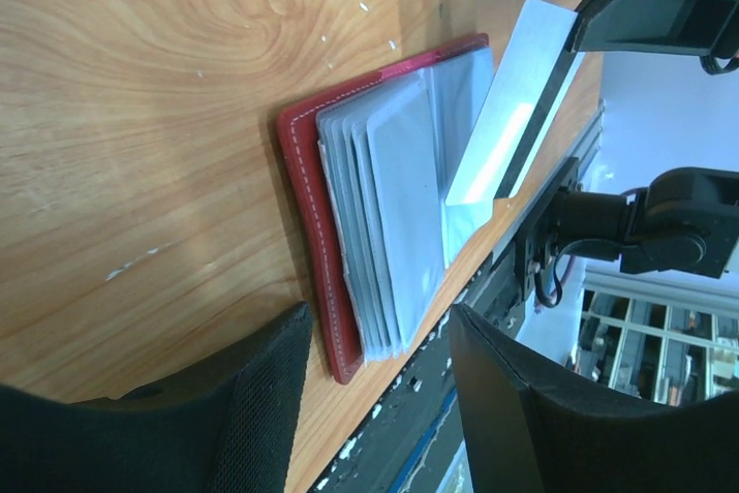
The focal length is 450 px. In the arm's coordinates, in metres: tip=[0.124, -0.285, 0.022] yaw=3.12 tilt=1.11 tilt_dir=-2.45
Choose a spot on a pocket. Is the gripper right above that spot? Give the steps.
Pocket: at (401, 228)
Going straight down, the gripper lands at: (341, 299)
Gap right in the picture: about 0.016 m
Gap up in the picture: about 0.024 m
Picture right, in the arm's axes = (cos(yaw), sin(yaw)) = (cos(3.12), sin(3.12)) = (-1.000, 0.022)
Picture up, in the arm's axes = (-sin(yaw), cos(yaw)) = (-0.022, -1.000)
Move = gap right * picture right + gap up * picture up = 0.016 * (-1.000, 0.022) + 0.024 * (-0.022, -1.000) = (-0.017, -0.024) m
New position = tip + move = (0.124, -0.285) + (-0.017, -0.024) = (0.107, -0.309) m
Distance to move = sqrt((-0.017)^2 + (-0.024)^2) = 0.029 m
Lined up (within 0.02 m)? 0.029 >= 0.02, so no
